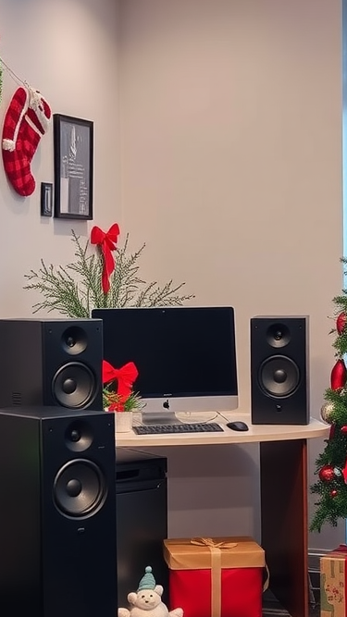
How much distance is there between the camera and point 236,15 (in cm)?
508

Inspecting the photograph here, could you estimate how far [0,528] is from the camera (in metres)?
3.55

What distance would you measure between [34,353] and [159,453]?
1572 millimetres

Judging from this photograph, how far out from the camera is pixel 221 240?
202 inches

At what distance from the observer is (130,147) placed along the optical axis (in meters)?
5.28

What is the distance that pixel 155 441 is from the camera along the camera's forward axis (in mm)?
4138

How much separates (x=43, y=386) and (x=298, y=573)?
135 centimetres

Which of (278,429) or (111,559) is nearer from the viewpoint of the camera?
(111,559)

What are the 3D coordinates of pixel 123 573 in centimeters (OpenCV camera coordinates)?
(-19, 102, 436)

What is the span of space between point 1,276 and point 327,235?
1455mm

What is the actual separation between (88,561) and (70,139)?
1.99m

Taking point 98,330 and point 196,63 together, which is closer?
point 98,330

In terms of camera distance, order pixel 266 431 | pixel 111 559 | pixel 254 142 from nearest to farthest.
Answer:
1. pixel 111 559
2. pixel 266 431
3. pixel 254 142

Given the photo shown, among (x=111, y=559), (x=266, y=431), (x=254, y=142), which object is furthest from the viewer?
(x=254, y=142)

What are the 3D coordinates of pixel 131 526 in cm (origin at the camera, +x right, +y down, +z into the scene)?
(-16, 84, 441)

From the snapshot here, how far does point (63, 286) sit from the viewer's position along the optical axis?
4.66 m

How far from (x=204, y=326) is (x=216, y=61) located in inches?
50.1

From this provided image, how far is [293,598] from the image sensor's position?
4.41m

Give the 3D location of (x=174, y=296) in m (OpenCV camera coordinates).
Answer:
(0.00, -0.05, 5.21)

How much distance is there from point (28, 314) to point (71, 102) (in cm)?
95

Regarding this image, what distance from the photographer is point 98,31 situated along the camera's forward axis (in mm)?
5066

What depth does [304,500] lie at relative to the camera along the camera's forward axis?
4257 millimetres

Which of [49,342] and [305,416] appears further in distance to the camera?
[305,416]
